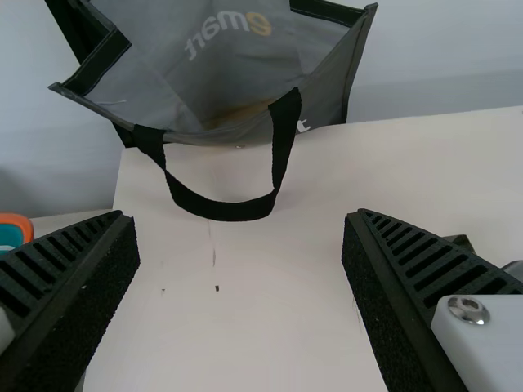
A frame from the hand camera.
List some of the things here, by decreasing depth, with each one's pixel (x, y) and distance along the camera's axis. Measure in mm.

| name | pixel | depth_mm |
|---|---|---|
| gray shopping bag | [200, 72] | 506 |
| orange and teal object | [16, 230] | 343 |
| black plastic object | [60, 291] | 77 |

